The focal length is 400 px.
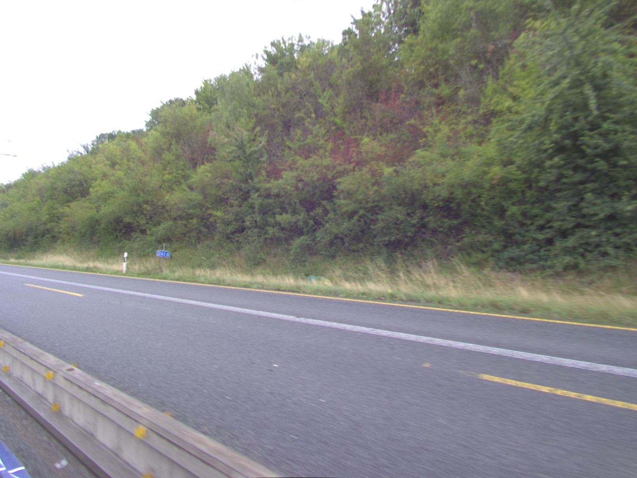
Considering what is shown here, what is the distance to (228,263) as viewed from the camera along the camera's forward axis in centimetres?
1806

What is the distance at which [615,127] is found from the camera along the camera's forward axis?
9569 millimetres

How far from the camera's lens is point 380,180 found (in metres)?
14.6

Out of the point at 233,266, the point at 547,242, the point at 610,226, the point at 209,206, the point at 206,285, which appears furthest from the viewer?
the point at 209,206

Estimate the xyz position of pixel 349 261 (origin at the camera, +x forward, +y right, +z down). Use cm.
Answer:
(1439, 111, 79)

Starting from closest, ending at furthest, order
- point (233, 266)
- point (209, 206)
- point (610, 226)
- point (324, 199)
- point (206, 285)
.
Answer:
point (610, 226) → point (206, 285) → point (324, 199) → point (233, 266) → point (209, 206)

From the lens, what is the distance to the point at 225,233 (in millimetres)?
19269

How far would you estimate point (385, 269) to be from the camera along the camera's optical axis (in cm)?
1281

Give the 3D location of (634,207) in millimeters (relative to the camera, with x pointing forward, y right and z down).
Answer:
(9041, 6889, -673)

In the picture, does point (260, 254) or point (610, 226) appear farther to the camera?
point (260, 254)

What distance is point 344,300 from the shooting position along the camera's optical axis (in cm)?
996

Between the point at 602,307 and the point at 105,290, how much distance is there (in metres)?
13.5

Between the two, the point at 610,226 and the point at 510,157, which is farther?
the point at 510,157

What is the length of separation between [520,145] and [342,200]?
19.3 ft

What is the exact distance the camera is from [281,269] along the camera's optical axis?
15.8 metres

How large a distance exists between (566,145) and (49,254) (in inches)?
1458

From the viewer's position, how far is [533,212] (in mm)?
11008

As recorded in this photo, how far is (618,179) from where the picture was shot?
9831mm

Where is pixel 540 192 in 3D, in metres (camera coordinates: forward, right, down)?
(10.89, 5.91, -1.19)

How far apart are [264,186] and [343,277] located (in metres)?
6.54

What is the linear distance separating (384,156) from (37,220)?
3570 centimetres

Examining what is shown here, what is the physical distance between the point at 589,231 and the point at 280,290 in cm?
825

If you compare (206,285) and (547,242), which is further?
(206,285)
